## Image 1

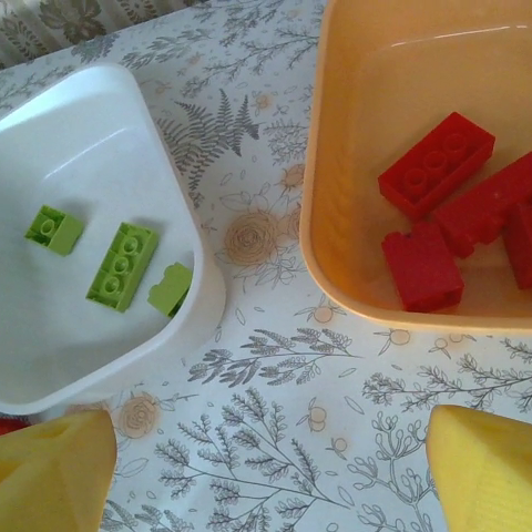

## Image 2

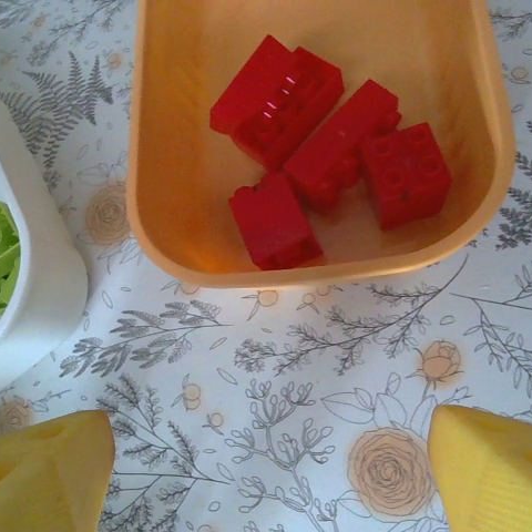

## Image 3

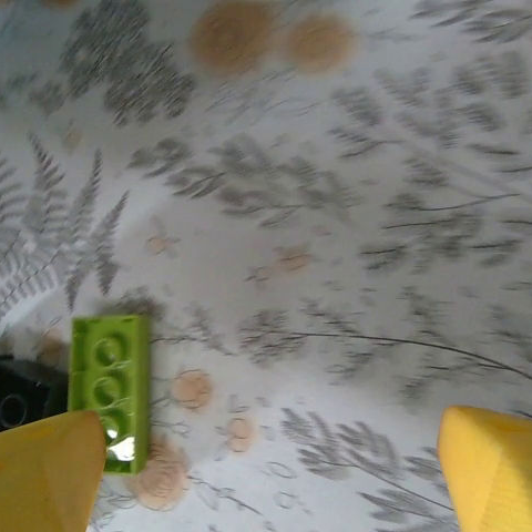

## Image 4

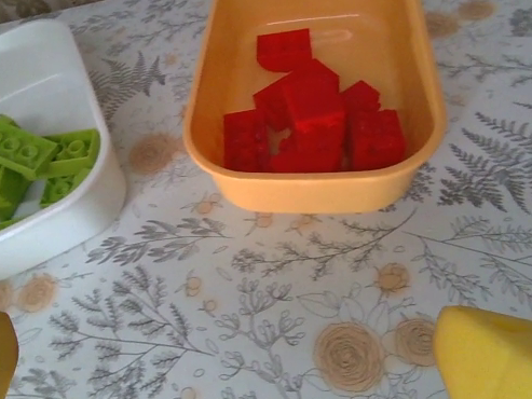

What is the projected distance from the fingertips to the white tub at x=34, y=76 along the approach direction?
Around 38.0 cm

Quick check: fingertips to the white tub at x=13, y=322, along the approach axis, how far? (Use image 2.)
Around 10.4 cm

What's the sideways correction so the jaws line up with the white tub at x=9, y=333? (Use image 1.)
Left 17.5 cm

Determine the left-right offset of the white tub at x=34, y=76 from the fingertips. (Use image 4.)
Left 19.5 cm

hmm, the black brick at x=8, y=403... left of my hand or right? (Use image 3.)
Left

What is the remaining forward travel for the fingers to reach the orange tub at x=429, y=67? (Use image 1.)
Around 27.1 cm

